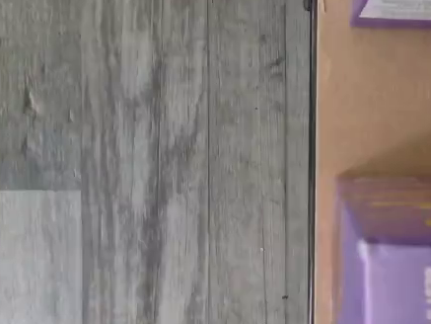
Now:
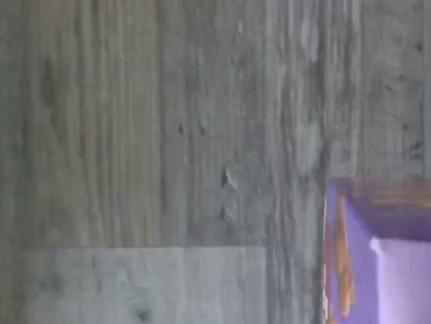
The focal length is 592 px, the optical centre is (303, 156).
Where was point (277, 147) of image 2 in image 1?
[97, 62]
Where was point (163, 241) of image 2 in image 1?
out of view
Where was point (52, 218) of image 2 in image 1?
out of view
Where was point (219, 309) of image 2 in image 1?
[21, 270]
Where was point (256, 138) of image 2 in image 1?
[69, 50]
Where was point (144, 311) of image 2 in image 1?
out of view
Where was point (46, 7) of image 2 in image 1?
out of view
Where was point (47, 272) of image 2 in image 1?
out of view
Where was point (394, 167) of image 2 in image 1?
[248, 90]
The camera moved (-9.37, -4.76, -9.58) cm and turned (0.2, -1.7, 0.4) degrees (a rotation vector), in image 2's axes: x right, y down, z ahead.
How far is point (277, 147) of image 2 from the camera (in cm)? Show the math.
Same point in image 1: (97, 62)
Lens distortion: small
With the camera's turn undone = (97, 62) rotated by (-0.2, 1.7, -0.4) degrees = (116, 66)
Disparity in x = 116 − 277 = -161 px
Pixels from centre = 116 − 303 = -187 px
Depth = (focal length × move right − pixels from centre × move ahead) ÷ disparity = (592 × (-9.37) − (-187) × (-9.58)) ÷ (-161) = (-5547.04 − 1791.46) ÷ (-161) = -7338.5 ÷ (-161) = 45.6 cm
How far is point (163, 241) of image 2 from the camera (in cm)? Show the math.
Same point in image 1: out of view, so can't triangulate
Depth by eye ≈ 45.9 cm
